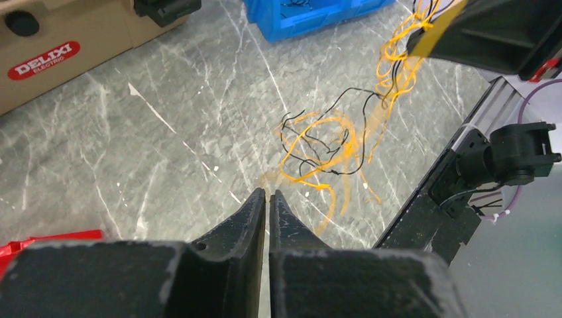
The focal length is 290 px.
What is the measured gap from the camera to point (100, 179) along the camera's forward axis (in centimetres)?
36.7

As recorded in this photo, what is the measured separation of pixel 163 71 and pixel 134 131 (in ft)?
0.342

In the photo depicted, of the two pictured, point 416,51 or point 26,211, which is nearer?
point 416,51

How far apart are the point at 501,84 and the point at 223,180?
674 mm

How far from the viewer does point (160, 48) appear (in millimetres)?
439

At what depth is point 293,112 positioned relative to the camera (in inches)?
18.75

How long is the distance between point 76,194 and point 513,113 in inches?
33.28

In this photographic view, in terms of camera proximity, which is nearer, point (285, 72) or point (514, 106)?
point (285, 72)

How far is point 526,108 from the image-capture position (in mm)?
654

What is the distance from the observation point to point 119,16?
1.134 ft

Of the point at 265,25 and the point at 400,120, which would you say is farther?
the point at 400,120

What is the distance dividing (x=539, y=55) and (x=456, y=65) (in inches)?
19.56

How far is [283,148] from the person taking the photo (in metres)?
0.453

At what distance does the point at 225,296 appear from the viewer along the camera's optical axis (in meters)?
0.056

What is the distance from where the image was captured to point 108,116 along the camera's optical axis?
0.391 meters

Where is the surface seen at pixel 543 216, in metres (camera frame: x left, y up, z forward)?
(-0.531, -0.114, 0.572)

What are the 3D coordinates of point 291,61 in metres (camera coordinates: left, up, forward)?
(-0.020, 0.175, 0.503)

